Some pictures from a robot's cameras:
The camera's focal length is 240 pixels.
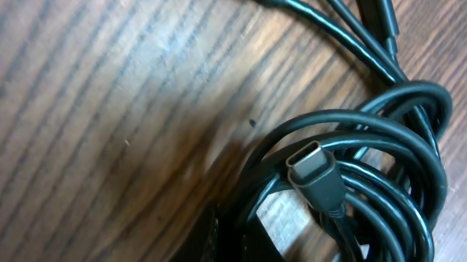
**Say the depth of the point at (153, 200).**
94 mm

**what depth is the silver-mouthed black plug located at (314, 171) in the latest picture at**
70 mm

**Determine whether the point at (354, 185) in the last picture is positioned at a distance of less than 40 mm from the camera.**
No

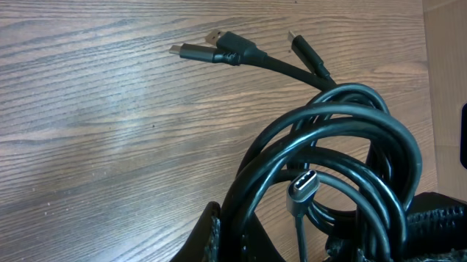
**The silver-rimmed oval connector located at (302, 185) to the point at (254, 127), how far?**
303 mm

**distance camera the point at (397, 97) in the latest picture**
604 mm

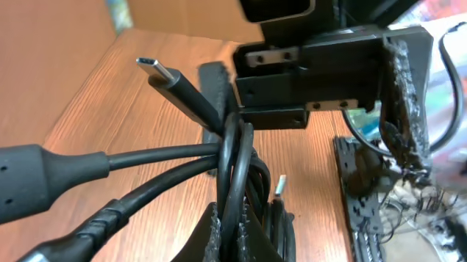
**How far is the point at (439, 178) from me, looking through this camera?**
1503 mm

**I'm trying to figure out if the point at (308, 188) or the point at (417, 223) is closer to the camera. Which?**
The point at (308, 188)

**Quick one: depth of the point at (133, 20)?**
896 mm

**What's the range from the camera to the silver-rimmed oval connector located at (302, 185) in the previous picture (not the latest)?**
101 mm

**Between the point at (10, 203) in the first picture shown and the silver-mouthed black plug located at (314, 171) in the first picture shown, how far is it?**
105 mm

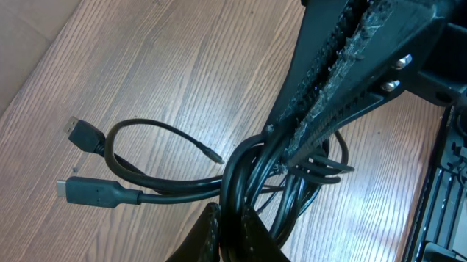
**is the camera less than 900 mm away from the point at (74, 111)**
Yes

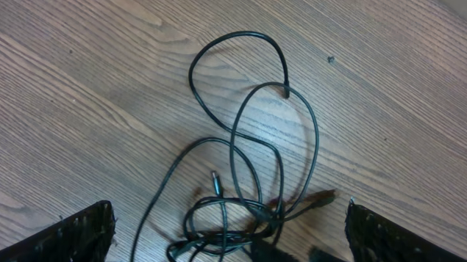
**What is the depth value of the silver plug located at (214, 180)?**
310 mm

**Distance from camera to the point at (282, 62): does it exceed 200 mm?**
Yes

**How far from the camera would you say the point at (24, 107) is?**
289 mm

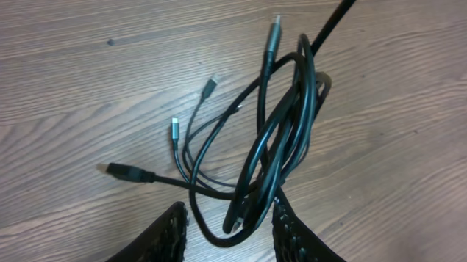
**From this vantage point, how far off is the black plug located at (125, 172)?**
332 mm

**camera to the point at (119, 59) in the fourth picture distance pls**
454 mm

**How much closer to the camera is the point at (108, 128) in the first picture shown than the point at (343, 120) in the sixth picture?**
346 mm

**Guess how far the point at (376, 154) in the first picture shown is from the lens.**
111 mm

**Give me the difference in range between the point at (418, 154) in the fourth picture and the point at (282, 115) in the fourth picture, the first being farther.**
340 mm

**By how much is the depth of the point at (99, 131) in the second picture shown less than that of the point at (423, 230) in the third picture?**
1140 mm

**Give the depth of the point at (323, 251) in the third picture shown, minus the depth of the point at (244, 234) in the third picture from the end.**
419 mm

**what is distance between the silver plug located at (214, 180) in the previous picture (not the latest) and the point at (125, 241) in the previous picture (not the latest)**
137 mm

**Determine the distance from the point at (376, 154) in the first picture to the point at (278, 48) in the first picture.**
68 mm

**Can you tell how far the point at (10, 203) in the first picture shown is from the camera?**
85 mm

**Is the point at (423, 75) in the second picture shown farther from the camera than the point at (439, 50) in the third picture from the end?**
Yes

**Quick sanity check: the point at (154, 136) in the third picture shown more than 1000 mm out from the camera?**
No

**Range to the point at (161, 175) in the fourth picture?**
417 mm

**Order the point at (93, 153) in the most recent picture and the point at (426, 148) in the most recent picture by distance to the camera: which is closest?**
The point at (93, 153) in the most recent picture

